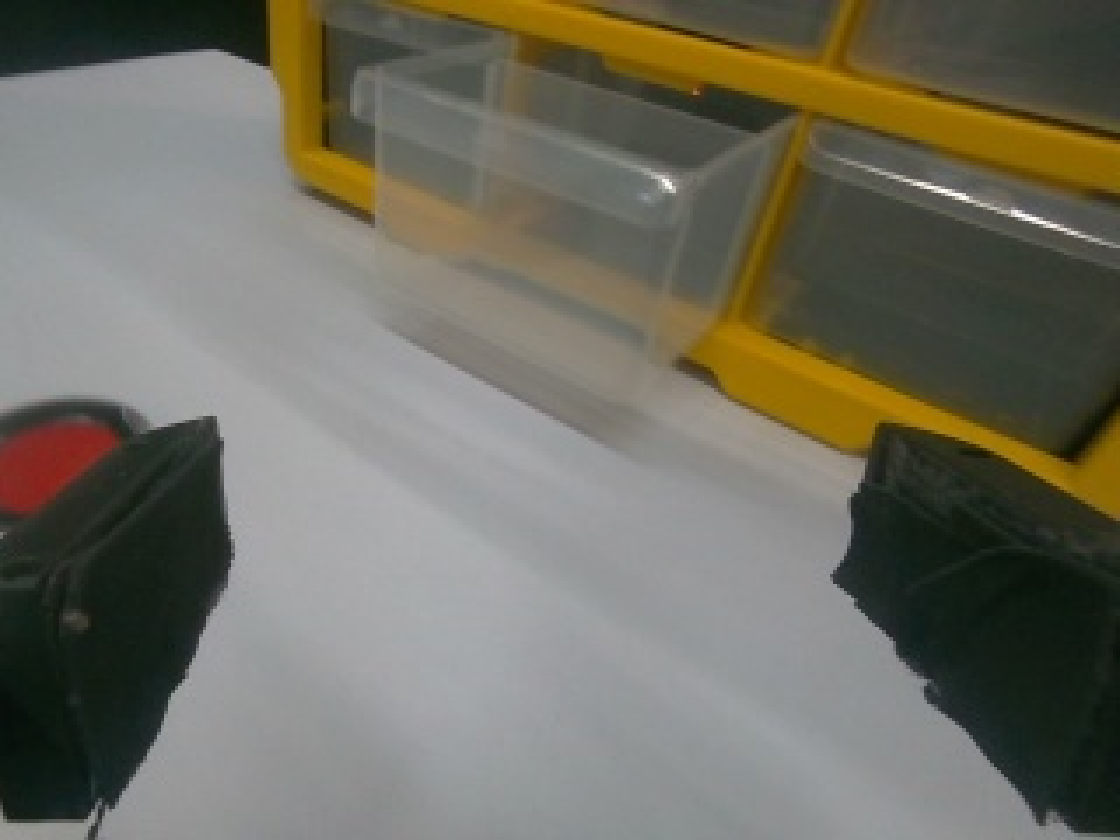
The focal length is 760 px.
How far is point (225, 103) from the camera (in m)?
0.532
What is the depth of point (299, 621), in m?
0.200
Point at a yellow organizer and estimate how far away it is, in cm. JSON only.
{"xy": [789, 379], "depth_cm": 28.3}
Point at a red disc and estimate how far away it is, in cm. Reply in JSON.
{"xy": [47, 453], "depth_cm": 22.9}
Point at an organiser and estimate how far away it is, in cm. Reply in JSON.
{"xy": [568, 197], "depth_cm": 20.9}
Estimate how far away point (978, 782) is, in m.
0.182
